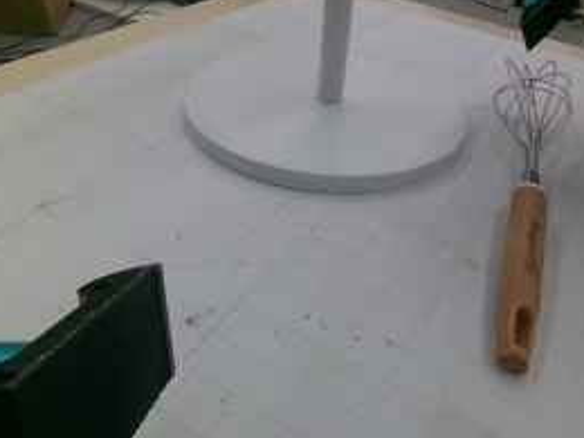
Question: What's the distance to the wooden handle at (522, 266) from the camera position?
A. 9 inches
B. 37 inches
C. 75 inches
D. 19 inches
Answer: A

